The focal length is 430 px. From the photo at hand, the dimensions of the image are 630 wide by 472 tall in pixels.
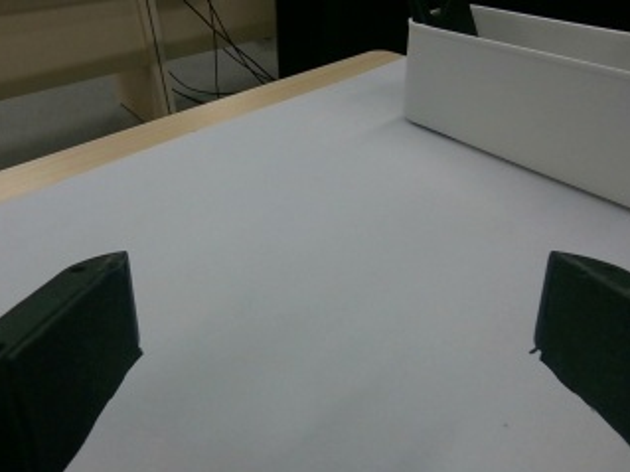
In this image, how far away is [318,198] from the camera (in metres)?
0.34

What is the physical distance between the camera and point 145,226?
305 mm

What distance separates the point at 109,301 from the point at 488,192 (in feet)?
1.07

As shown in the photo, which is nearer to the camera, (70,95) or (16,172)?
(16,172)

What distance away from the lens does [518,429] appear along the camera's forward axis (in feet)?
0.65

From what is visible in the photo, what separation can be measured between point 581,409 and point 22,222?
0.37 metres

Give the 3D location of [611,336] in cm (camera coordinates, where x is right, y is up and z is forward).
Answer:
(5.4, -1.8, 7.9)

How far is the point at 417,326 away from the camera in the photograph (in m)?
0.24

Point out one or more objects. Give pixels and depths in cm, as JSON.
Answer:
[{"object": "bin", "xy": [575, 127], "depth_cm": 32.2}]

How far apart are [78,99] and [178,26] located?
0.87m

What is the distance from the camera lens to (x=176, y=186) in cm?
34.5

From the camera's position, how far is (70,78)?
4.652ft

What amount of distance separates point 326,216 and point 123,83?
1918mm

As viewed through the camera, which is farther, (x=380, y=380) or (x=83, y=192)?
(x=83, y=192)

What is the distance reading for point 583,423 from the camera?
0.20 metres

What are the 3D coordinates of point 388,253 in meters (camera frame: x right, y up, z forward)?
(0.049, -0.012, 0.289)

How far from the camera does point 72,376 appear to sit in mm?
68
